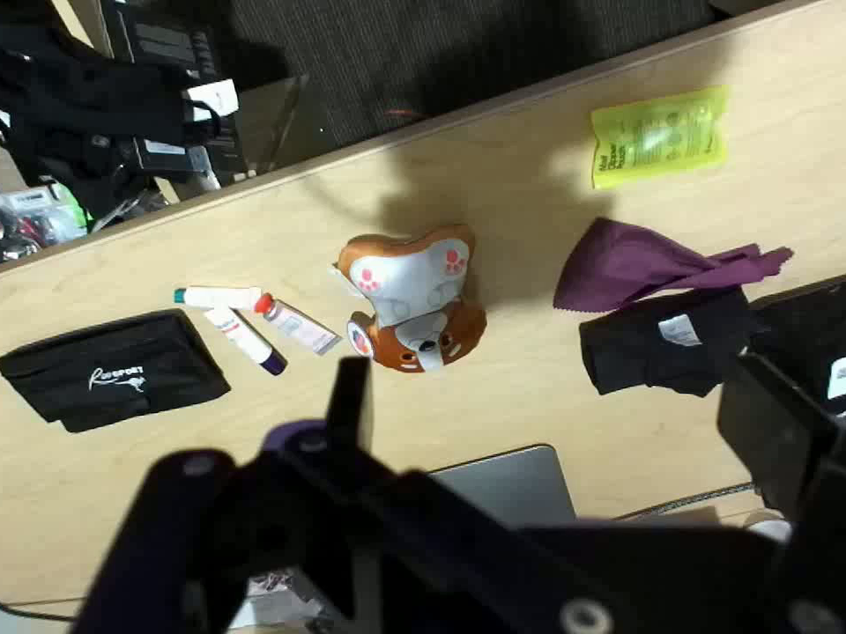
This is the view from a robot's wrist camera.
width (the yellow packet) - 5 centimetres
farthest of the black pouch and the plush toy - the black pouch
depth reading for the yellow packet - 46 centimetres
the yellow packet len - 9 centimetres
the plush toy at [417, 299] to the purple cloth at [646, 264] dist - 19 centimetres
distance from camera to the purple cloth - 52 centimetres
